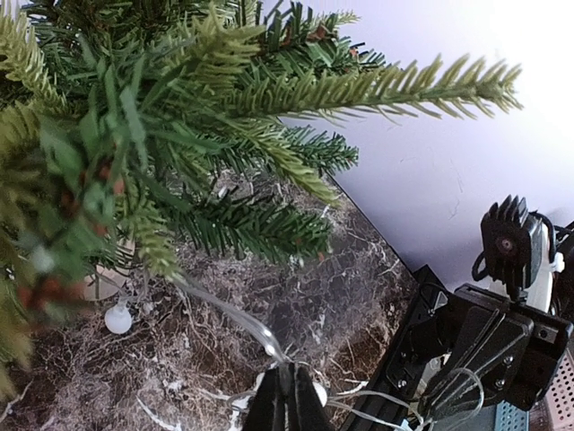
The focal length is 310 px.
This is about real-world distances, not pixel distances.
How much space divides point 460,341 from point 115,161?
0.669ft

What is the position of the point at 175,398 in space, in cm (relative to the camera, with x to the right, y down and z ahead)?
(-9.5, 16.7, 23.8)

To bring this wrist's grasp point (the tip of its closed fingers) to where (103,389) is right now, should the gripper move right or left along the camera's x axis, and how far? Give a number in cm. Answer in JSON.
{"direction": "left", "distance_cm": 15.5}

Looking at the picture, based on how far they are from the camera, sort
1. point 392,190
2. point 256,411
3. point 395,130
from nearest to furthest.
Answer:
point 256,411 → point 395,130 → point 392,190

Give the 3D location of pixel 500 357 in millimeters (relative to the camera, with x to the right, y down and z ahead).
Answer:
(135, 86, 140)

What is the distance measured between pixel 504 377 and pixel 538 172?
0.46 meters

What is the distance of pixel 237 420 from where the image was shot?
0.830ft

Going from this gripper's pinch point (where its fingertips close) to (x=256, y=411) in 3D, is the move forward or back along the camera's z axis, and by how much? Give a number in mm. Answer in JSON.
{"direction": "back", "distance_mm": 26}

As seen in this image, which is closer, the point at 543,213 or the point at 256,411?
the point at 256,411

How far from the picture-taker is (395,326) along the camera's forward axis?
0.45 metres

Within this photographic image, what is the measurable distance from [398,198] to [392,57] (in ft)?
0.94

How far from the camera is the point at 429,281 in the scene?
1.899 feet

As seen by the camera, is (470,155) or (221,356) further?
(470,155)

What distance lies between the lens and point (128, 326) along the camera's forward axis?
255mm

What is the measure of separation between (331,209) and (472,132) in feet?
0.99

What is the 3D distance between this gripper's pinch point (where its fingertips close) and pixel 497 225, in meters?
0.14

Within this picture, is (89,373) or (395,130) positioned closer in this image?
(89,373)

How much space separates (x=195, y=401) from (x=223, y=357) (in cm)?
5.6

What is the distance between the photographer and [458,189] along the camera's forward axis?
522 millimetres

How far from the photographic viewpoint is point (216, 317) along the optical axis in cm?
31.1

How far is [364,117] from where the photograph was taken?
0.59 metres

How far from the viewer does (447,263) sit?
58.8 centimetres

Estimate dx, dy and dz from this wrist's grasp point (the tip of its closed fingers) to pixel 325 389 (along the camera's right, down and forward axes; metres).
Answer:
(0.052, 0.150, 0.230)

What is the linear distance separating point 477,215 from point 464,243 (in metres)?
0.07

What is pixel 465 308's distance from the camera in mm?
188

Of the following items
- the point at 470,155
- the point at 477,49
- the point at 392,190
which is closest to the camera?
the point at 477,49

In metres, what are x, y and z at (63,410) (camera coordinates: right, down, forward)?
(-0.180, 0.162, 0.176)
